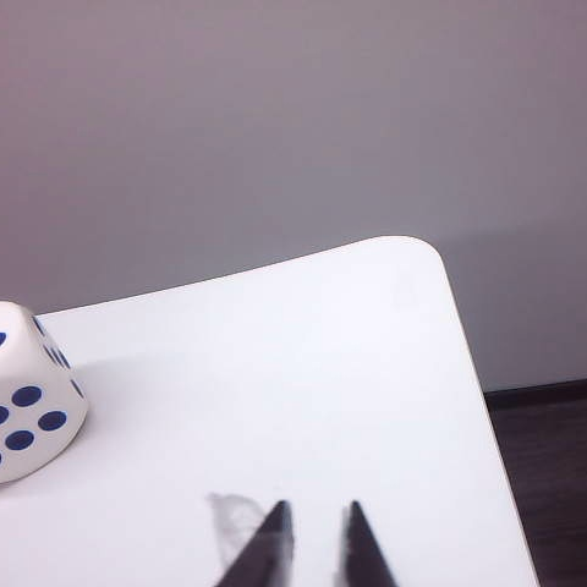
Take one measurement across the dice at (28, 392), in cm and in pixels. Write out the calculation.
Physical size ≈ 10.2 cm
Opposite edges: (28, 311), (28, 475)
Size in the image = 475 - 311 = 164 px
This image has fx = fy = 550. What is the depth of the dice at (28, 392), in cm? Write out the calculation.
Depth = focal length × physical size / size in the image = 550 × 10.2 / 164 = 34.2 cm
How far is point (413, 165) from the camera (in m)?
0.796
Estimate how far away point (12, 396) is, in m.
0.321
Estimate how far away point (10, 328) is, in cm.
33.4
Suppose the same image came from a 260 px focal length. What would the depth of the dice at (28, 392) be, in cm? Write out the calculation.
Depth = focal length × physical size / size in the image = 260 × 10.2 / 164 = 16.2 cm
